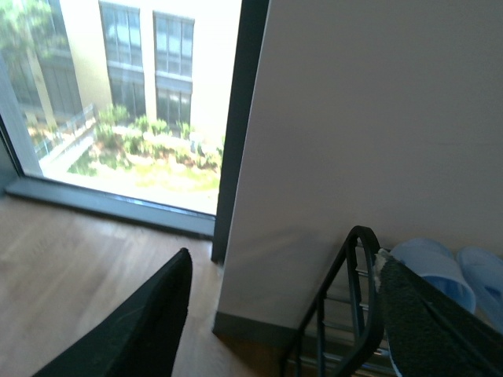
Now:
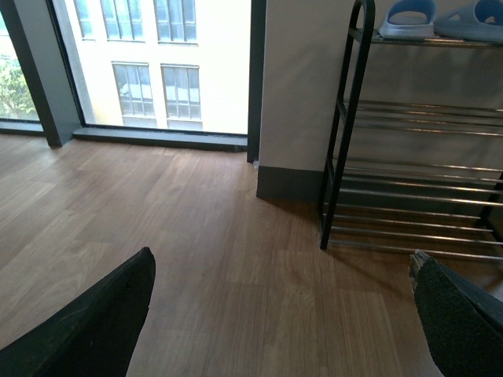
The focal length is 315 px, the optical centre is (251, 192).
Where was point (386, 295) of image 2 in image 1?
hidden
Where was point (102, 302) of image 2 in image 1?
on the gripper
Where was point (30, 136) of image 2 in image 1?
out of view
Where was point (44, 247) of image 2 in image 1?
out of view
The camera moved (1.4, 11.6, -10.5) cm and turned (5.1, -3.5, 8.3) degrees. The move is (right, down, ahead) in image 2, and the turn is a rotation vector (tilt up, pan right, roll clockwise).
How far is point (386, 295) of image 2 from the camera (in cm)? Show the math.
In image 1: hidden, so can't triangulate
Estimated depth ≈ 69.0 cm
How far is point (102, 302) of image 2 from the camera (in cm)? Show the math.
In image 1: it moves with the camera, so can't triangulate
Estimated depth ≈ 7.2 cm
